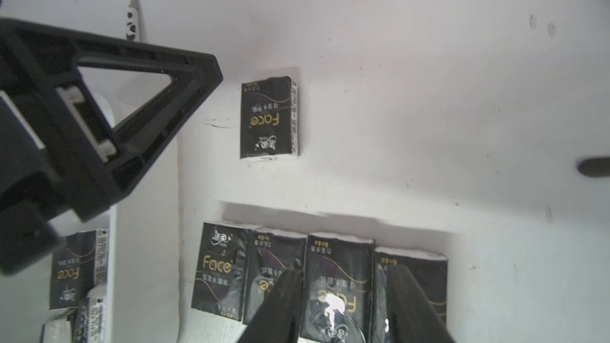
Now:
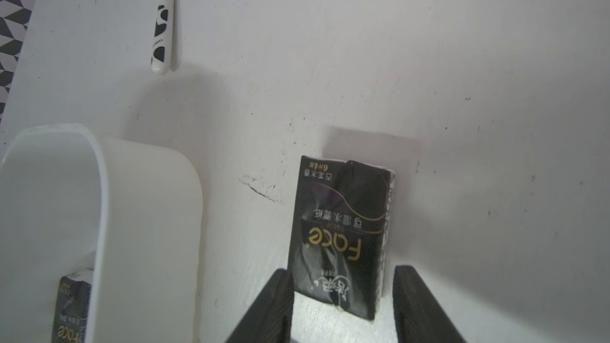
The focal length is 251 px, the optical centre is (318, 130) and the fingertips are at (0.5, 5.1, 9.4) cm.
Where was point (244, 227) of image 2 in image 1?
[210, 152]
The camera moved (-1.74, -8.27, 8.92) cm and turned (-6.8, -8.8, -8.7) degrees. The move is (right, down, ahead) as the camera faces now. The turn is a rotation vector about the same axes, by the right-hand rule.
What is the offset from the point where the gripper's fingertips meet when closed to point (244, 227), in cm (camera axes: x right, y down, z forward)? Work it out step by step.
In image 1: (210, 152)
Lens distortion: small
Corrected for the turn = (210, 152) rotated by (6.8, 8.8, 8.7) degrees = (253, 109)
Disparity in y = 109 - 227 = -118 px
Pixels from centre = 109 - 130 = -21 px
Depth = (focal length · move down - pixels from centre · move ahead) / disparity = (251 · (-8.27) - (-21) · 8.92) / (-118) = (-2075.77 - (-187.32)) / (-118) = -1888.45 / (-118) = 16.0 cm
Right of the camera ≈ -4.8 cm
Down from the camera ≈ 5.8 cm
From the fingertips = (right, down, depth) - fingertips = (-4.8, 5.8, 16.0) - (0.5, 5.1, 9.4) = (-5.3, 0.7, 6.6) cm
Between the fingers? no
